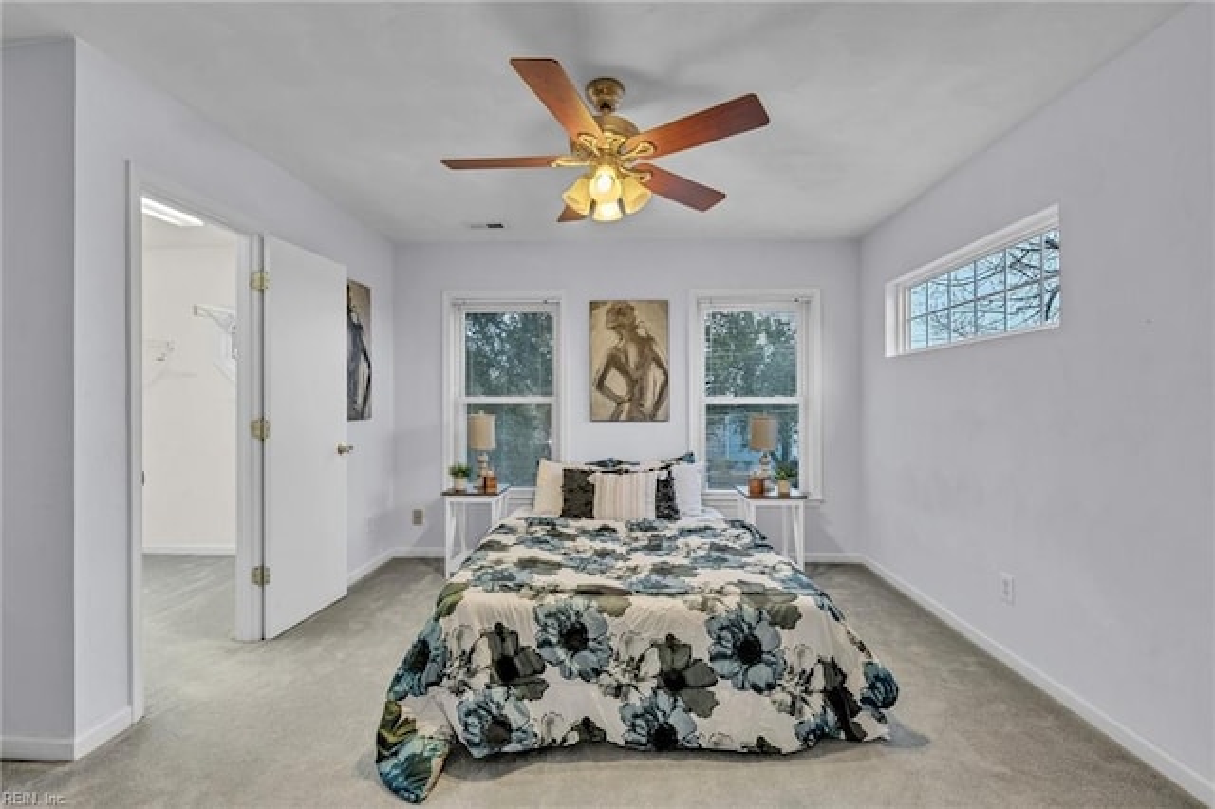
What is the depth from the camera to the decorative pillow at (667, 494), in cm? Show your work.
Edges: (664, 468), (668, 520)
Actual span across the line of sight ≈ 32.5 cm
Apparent span = sqrt((668 - 664)^2 + (520 - 468)^2) = 52 px
Focal length ≈ 600 px
Distance = focal length * actual span / apparent span = 600 * 32.5 / 52 = 375.0 cm
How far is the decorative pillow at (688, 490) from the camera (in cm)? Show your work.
Edges: (686, 462), (686, 516)
Actual span across the line of sight ≈ 35.5 cm
Apparent span = 516 - 462 = 54 px
Distance = focal length * actual span / apparent span = 600 * 35.5 / 54 = 394.4 cm
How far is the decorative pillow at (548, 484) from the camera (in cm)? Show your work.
Edges: (553, 460), (545, 516)
Actual span across the line of sight ≈ 37.0 cm
Apparent span = sqrt((553 - 545)^2 + (516 - 460)^2) = 57 px
Distance = focal length * actual span / apparent span = 600 * 37.0 / 57 = 389.5 cm
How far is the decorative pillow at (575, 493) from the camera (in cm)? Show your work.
Edges: (579, 468), (577, 519)
Actual span across the line of sight ≈ 32.1 cm
Apparent span = sqrt((579 - 577)^2 + (519 - 468)^2) = 51 px
Distance = focal length * actual span / apparent span = 600 * 32.1 / 51 = 377.6 cm
